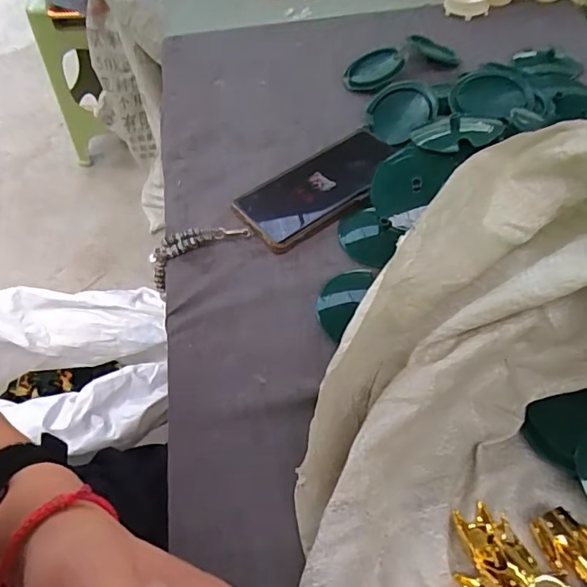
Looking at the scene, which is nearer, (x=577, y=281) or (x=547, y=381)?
(x=577, y=281)

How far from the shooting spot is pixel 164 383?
0.502 m

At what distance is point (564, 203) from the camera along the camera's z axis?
0.300 meters

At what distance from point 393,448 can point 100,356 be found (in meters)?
0.517

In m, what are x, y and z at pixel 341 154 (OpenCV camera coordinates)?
(0.045, -0.132, 0.464)

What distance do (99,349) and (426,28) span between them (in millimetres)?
626

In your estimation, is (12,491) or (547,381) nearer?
(12,491)

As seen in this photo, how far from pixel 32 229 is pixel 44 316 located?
989 mm

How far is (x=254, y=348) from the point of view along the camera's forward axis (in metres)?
0.362

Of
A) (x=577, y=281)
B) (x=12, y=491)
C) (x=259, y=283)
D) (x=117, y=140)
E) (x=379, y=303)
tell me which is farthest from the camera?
(x=117, y=140)

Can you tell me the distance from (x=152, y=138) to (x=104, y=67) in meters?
0.208

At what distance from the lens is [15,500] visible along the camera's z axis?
0.725 feet

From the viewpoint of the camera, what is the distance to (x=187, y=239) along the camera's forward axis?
0.411 metres

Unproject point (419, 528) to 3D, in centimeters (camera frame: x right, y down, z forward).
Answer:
(7.1, 13.3, 27.6)

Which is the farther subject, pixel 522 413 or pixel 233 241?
pixel 233 241

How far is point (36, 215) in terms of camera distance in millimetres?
1508

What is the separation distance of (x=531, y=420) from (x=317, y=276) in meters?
0.181

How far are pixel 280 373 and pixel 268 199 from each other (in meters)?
0.169

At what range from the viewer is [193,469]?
12.53 inches

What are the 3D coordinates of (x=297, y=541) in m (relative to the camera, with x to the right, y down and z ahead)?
(0.002, 0.144, 0.282)

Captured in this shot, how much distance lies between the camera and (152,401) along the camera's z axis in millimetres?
485

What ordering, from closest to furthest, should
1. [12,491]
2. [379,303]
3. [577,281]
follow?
[12,491]
[577,281]
[379,303]

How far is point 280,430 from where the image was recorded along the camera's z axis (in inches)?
12.59
